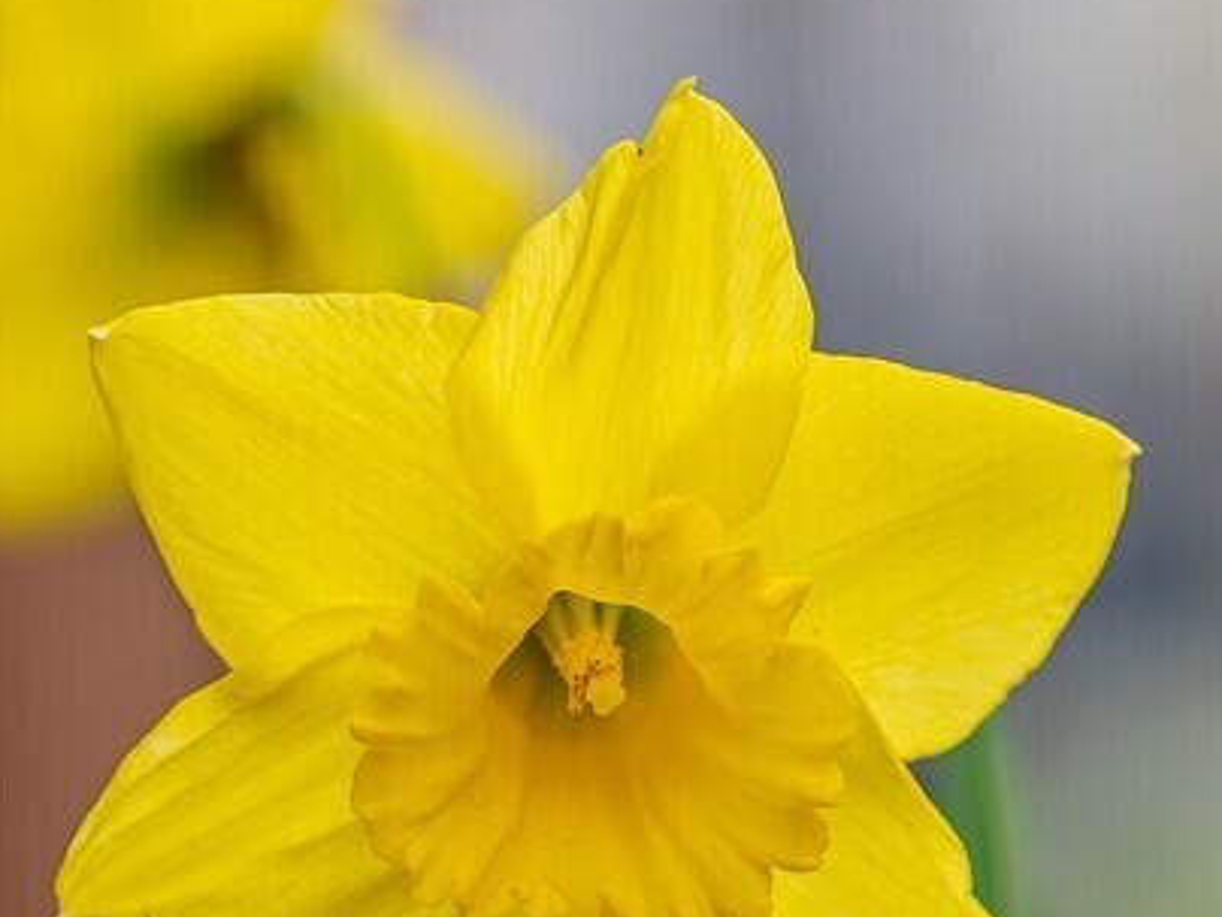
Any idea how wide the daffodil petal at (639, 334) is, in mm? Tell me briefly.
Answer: Approximately 20mm.
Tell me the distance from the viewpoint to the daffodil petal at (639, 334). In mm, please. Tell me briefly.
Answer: The daffodil petal at (639, 334) sits about 267mm away.
